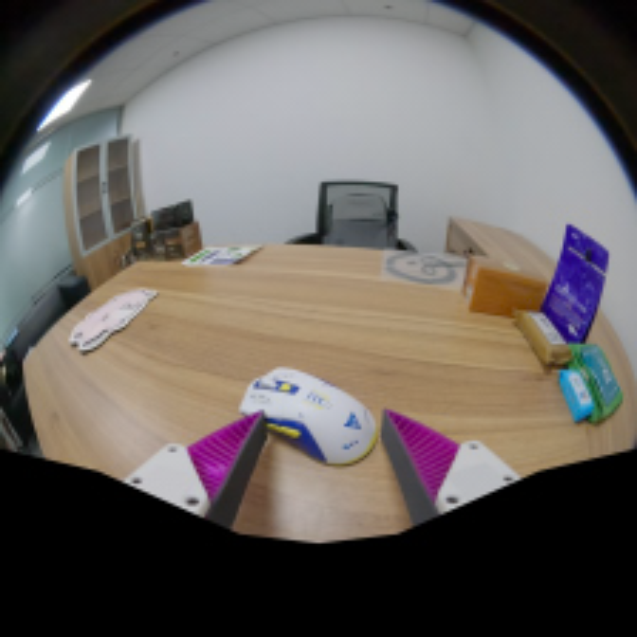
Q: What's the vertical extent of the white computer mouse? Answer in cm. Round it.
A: 4 centimeters.
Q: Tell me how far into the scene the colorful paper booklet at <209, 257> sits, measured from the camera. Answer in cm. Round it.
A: 62 centimeters.
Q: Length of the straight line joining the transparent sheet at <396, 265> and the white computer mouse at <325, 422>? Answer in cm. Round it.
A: 41 centimeters.
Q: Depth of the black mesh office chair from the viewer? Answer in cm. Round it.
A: 111 centimeters.
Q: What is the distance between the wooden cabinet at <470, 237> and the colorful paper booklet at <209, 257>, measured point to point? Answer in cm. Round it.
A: 89 centimeters.
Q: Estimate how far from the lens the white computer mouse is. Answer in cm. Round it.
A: 17 centimeters.
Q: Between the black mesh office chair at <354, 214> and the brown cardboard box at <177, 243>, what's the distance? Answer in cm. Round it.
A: 81 centimeters.
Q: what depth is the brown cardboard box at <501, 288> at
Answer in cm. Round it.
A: 31 centimeters.
